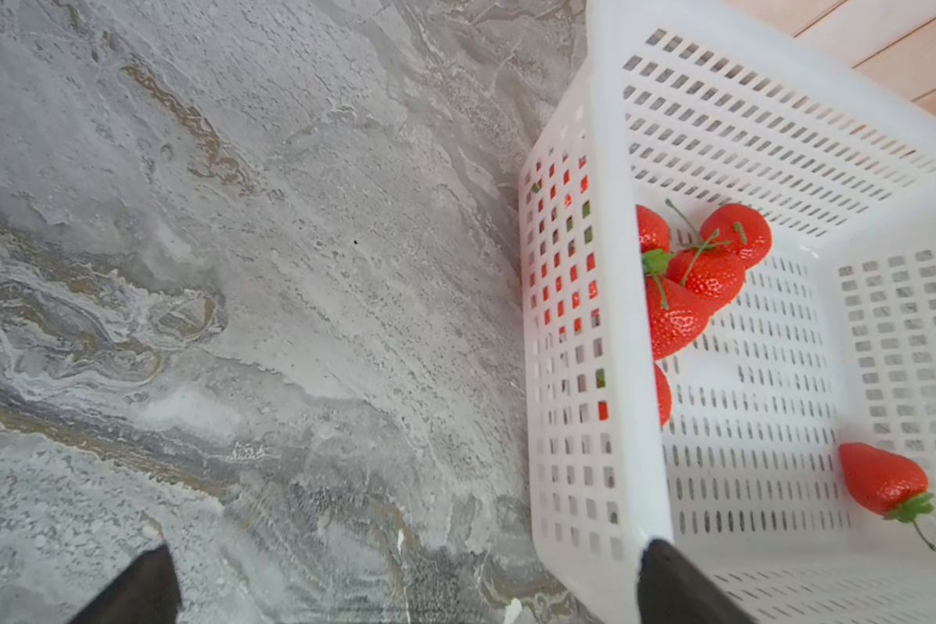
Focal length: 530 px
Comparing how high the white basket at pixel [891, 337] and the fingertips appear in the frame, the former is higher.
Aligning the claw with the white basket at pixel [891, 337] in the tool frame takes 13 in to the right and 4 in down.
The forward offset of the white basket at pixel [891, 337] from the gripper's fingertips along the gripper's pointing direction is 9 in.
